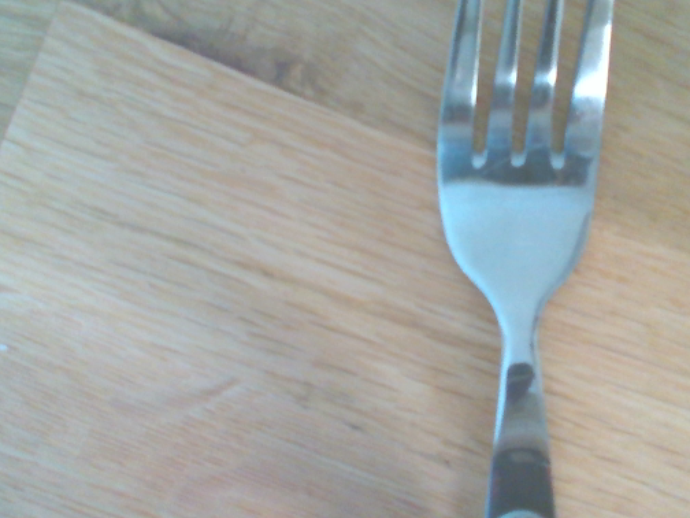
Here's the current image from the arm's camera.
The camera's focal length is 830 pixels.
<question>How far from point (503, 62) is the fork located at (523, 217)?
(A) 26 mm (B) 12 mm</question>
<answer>(A)</answer>
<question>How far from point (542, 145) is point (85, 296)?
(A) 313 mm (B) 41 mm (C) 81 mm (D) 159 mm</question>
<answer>(C)</answer>
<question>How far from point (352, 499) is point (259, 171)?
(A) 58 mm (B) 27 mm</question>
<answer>(A)</answer>
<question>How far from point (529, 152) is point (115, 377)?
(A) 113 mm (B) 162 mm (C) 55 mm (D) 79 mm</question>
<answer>(D)</answer>
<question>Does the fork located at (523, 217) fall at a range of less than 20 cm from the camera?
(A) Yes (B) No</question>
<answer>(A)</answer>
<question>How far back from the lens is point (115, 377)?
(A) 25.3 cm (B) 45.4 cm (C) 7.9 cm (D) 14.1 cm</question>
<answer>(D)</answer>
